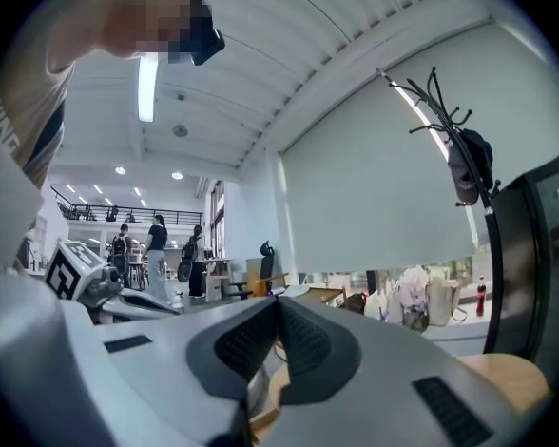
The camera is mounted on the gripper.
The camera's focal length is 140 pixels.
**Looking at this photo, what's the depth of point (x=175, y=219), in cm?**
It's 680.5 centimetres away.

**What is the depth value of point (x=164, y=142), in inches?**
I'd estimate 76.0 inches.

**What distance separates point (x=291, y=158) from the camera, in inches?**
That's 82.9 inches.

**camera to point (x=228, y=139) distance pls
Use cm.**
About 225.1 centimetres.

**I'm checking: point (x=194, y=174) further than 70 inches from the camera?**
Yes.

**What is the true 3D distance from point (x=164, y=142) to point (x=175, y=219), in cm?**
620.2 centimetres

